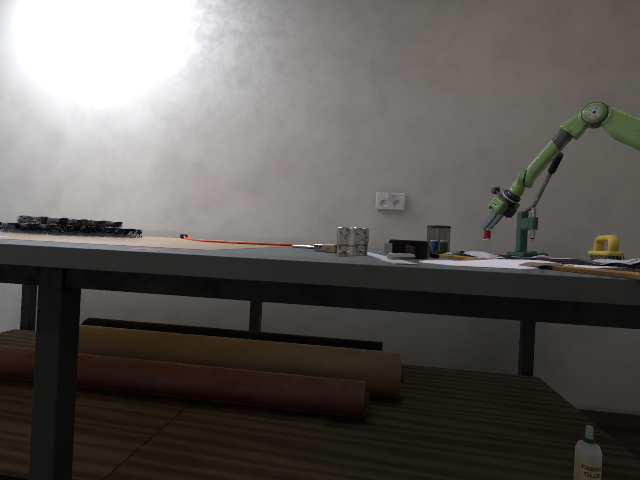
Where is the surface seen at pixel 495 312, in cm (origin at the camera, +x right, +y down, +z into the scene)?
(27.1, 11.2, 61.2)

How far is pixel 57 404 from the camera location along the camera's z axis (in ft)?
2.341

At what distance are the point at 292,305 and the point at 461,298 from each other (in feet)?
5.085

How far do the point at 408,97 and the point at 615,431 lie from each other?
6.173 ft

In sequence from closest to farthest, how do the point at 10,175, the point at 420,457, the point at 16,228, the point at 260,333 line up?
the point at 420,457, the point at 16,228, the point at 260,333, the point at 10,175

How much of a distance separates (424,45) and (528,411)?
1720 millimetres

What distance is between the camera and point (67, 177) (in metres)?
2.293

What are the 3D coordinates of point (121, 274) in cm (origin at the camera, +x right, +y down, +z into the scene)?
(-35.0, 6.1, 70.0)

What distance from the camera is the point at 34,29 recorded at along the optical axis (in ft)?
7.644

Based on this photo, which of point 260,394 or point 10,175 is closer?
point 260,394

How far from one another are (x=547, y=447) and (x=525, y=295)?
932 mm

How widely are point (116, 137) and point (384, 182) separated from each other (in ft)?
5.018

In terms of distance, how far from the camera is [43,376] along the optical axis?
2.343ft

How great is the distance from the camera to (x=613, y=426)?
187.1 cm

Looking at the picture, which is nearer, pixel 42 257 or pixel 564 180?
pixel 42 257

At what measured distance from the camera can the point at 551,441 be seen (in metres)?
1.167

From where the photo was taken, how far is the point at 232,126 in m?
2.156

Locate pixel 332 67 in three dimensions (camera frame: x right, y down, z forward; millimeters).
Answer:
(66, -906, 2082)

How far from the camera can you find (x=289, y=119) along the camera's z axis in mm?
2112

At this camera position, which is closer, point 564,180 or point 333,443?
point 333,443

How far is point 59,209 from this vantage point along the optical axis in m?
2.299

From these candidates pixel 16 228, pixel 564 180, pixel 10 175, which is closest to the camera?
pixel 16 228

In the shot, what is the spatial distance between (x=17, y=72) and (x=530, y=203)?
296.0 cm
